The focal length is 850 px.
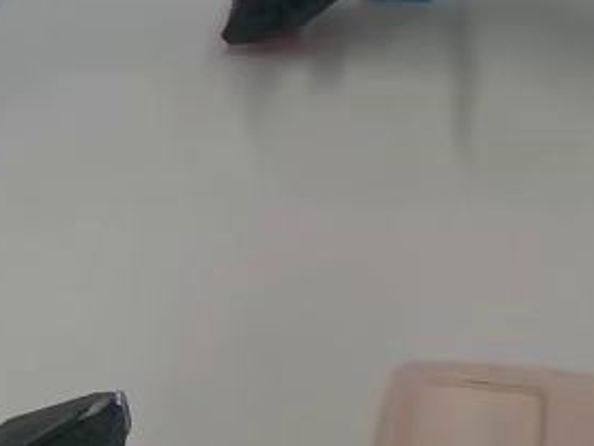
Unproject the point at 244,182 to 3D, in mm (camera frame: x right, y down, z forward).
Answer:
(-20, -15, 332)

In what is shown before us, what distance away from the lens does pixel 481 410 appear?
0.755 feet

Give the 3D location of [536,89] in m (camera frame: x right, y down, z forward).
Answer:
(0.099, -0.055, 0.355)

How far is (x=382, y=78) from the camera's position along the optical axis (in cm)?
37.6

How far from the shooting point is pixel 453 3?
41.8cm

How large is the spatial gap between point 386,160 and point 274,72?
0.087 m

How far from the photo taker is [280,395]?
0.806 ft

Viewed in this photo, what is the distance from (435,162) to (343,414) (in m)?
0.124

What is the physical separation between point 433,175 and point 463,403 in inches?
4.36

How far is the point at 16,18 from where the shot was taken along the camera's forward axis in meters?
0.473

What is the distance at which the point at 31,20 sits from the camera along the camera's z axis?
0.469 metres

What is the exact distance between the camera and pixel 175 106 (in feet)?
1.249

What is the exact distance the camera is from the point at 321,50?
1.316 ft

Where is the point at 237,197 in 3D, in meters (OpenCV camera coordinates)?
(-0.022, -0.009, 0.325)

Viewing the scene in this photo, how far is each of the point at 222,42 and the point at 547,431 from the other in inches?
10.41

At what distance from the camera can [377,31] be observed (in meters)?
0.408
